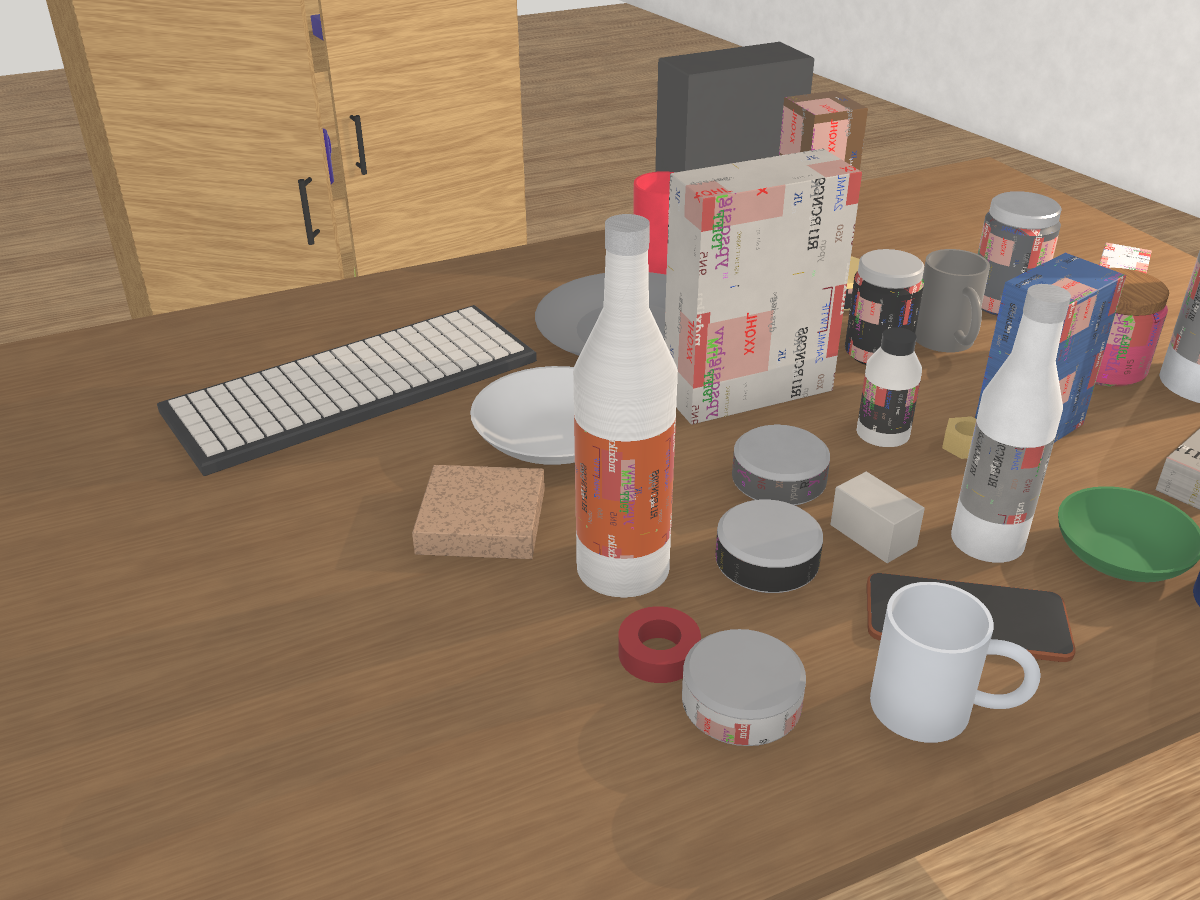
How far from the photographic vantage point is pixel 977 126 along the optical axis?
3994 millimetres

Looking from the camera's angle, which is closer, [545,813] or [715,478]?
[545,813]

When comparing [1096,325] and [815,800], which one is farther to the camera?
[1096,325]

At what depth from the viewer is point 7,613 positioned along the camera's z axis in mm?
886

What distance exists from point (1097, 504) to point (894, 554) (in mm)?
190

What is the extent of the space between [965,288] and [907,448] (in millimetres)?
213

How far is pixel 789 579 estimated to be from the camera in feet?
2.924

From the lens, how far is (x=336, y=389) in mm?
1127

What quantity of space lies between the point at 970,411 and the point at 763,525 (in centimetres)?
32.4

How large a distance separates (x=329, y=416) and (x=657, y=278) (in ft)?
1.417

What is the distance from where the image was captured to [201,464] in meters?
1.026

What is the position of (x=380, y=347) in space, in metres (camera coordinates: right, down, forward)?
(-0.231, -0.108, 1.192)

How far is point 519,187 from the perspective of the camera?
95.27 inches

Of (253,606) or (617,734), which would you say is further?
(253,606)

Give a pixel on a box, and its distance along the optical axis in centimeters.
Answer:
[877,516], 92.0 centimeters

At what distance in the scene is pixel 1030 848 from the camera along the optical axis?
160.6cm

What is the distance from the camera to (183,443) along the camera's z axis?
106.1cm

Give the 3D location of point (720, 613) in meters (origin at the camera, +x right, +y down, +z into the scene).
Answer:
(0.094, 0.127, 0.884)
